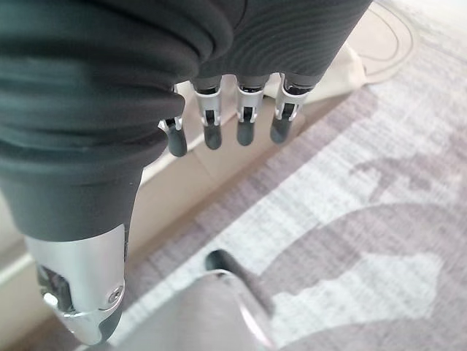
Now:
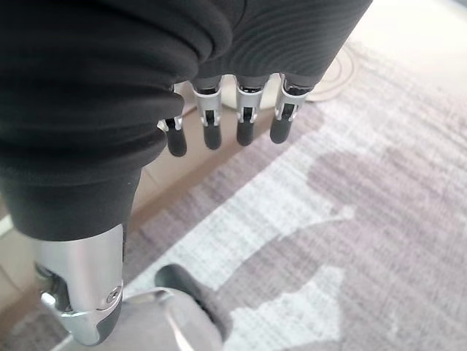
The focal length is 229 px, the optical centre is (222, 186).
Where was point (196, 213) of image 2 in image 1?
[241, 203]
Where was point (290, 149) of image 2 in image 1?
[338, 138]
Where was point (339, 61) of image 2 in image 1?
[396, 35]
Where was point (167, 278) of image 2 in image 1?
[216, 261]
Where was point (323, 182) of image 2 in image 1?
[374, 174]
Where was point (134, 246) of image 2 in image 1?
[187, 231]
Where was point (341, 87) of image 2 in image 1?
[400, 66]
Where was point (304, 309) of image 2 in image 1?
[347, 301]
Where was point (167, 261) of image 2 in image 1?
[215, 246]
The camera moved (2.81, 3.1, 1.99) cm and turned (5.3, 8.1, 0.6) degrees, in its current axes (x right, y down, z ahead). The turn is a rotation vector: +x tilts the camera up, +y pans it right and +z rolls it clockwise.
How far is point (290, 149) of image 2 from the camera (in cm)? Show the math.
Same point in image 1: (338, 138)
Lens distortion: small
Without the rotation = (338, 138) rotated by (-5.3, -8.1, -0.6) degrees = (298, 161)
Parallax in y = 161 − 149 = 12 px
Pixels from centre = 161 − 186 = -25 px
Depth = (focal length × move down − pixels from centre × move ahead) ÷ parallax = (229 × 3.1 − (-25) × 1.99) ÷ 12 = (709.9 − (-49.75)) ÷ 12 = 759.65 ÷ 12 = 63.3 cm
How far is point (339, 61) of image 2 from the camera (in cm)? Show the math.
Same point in image 1: (396, 35)
Lens distortion: small
Without the rotation = (396, 35) rotated by (-5.3, -8.1, -0.6) degrees = (341, 73)
Parallax in y = 73 − 61 = 12 px
Pixels from centre = 73 − 186 = -113 px
Depth = (focal length × move down − pixels from centre × move ahead) ÷ parallax = (229 × 3.1 − (-113) × 1.99) ÷ 12 = (709.9 − (-224.87)) ÷ 12 = 934.77 ÷ 12 = 77.9 cm
